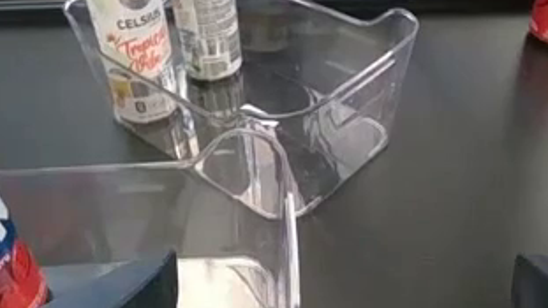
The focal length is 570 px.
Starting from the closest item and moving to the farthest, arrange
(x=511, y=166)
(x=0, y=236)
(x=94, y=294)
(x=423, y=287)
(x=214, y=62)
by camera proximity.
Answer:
(x=94, y=294) → (x=0, y=236) → (x=423, y=287) → (x=511, y=166) → (x=214, y=62)

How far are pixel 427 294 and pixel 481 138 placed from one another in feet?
0.580

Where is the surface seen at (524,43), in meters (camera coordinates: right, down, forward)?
(0.267, -0.118, 0.603)

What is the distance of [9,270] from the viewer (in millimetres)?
329

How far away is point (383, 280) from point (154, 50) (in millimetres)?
259

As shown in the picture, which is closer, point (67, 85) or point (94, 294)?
point (94, 294)

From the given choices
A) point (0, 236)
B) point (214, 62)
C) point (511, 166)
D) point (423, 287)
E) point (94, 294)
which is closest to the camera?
point (94, 294)

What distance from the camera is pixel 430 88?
548 mm

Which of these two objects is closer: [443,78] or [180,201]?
[180,201]

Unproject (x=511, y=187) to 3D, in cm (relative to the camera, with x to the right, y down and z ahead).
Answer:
(18.7, 2.6, 44.1)

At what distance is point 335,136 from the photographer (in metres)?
0.400

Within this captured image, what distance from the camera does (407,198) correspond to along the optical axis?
0.438m

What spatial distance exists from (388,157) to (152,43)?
21.5cm

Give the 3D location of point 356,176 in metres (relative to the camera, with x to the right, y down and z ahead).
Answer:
(0.067, 0.019, 0.460)

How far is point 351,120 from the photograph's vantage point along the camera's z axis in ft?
1.333

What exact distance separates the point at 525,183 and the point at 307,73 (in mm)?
226

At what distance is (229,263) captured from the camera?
396 millimetres

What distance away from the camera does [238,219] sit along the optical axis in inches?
15.88

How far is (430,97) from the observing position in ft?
1.757

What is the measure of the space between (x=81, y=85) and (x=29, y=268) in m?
0.266

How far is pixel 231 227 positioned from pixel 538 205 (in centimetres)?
23.3

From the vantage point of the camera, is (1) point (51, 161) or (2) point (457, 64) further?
(2) point (457, 64)

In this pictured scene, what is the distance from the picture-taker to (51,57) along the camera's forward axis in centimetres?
61.8
